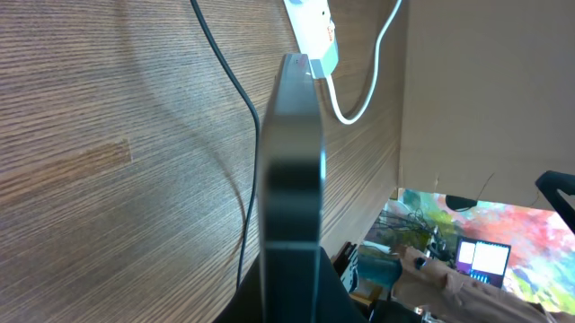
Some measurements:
How far away from the viewer does pixel (445, 53) sit? No need to be exact.
0.73m

Pixel (16, 59) or pixel (535, 301), which one's closer?
pixel (16, 59)

Which is nearer to the camera, would you say: pixel (147, 82) or pixel (212, 117)?
pixel (147, 82)

What's the distance from my viewpoint to pixel (229, 18)? No need to be exact.
0.26m

Please tell me the depth of pixel (75, 96) as seen from the camera. No need to be exact.
0.17m

What is the Euclidean distance between pixel (75, 96) and pixel (212, 117)? No need to be exact.
0.11m

Find the distance between pixel (16, 59) and pixel (445, 53). No need to be exact.
0.82m

